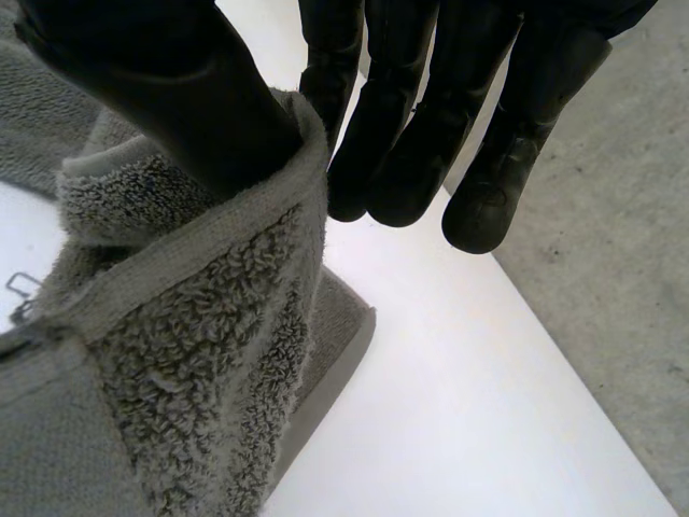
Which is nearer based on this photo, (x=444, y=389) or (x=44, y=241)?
(x=44, y=241)

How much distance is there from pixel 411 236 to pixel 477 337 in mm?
143

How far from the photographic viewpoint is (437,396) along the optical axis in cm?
37.5

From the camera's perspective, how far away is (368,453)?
0.291 meters

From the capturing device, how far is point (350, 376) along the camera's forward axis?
1.065 feet

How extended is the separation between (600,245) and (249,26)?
1.884 feet

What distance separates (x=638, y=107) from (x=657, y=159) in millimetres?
70

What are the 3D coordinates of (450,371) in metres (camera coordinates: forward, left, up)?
(0.411, -0.107, -0.113)

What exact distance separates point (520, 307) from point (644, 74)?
0.333m

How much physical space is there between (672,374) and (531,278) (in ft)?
0.675

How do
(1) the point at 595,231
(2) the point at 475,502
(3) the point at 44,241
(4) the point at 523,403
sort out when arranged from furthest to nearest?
(1) the point at 595,231 → (4) the point at 523,403 → (2) the point at 475,502 → (3) the point at 44,241

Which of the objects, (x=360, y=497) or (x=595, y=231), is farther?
(x=595, y=231)

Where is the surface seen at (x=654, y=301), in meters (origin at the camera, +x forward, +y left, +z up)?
(0.540, -0.403, -0.059)

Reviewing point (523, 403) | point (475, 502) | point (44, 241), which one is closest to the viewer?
point (44, 241)

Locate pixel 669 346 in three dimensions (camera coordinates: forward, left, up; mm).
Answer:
(536, -419, -117)

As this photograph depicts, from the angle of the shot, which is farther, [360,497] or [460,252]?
[460,252]

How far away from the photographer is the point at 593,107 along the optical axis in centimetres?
55.6

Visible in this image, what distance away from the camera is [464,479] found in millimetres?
334

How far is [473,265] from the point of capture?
1.946 ft

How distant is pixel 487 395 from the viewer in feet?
1.399

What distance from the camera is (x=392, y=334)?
389 millimetres

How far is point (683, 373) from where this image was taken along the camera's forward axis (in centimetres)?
53.1

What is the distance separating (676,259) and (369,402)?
45.5 cm
